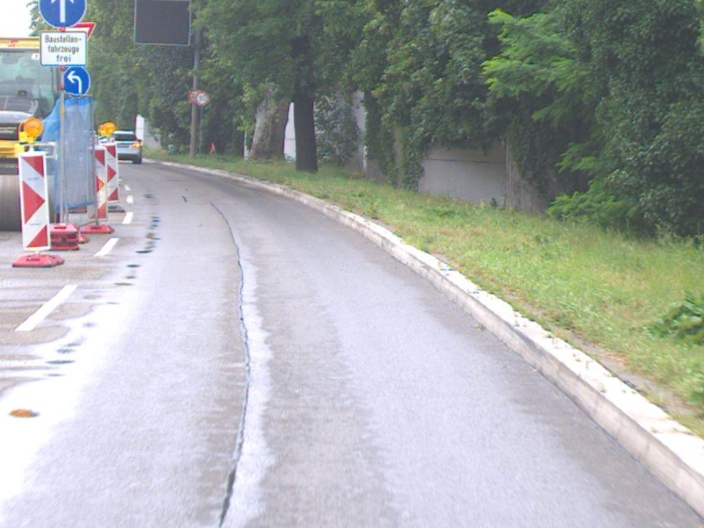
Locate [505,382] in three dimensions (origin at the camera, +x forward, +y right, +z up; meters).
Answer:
(17.10, 0.93, -0.71)

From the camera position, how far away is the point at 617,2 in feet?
114

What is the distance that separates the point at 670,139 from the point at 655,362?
18.8 m

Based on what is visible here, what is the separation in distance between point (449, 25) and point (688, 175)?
14754 millimetres

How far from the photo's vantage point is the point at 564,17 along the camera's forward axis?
43274 mm

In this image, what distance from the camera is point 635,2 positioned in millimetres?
34231

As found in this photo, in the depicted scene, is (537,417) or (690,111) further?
(690,111)

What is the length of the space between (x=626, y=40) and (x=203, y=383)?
62.0 ft

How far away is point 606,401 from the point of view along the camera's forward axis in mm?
15441

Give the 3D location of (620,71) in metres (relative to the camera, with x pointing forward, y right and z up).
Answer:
(42.55, 4.06, 2.89)

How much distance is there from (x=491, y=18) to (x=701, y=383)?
99.0ft

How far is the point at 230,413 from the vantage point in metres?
15.1

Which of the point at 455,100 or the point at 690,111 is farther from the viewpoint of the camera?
the point at 455,100

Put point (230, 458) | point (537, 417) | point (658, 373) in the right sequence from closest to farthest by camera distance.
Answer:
point (230, 458)
point (537, 417)
point (658, 373)

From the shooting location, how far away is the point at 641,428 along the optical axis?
45.4ft

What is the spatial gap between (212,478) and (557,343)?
6.48 metres

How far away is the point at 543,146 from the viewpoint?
5370 cm

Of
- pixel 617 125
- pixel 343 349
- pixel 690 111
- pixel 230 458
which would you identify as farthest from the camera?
pixel 617 125

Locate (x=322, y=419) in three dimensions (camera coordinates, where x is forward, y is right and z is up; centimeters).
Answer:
(1476, -16, -80)

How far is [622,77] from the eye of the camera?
133ft

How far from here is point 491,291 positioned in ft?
78.6

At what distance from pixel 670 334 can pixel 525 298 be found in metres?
4.75

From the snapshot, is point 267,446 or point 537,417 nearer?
point 267,446
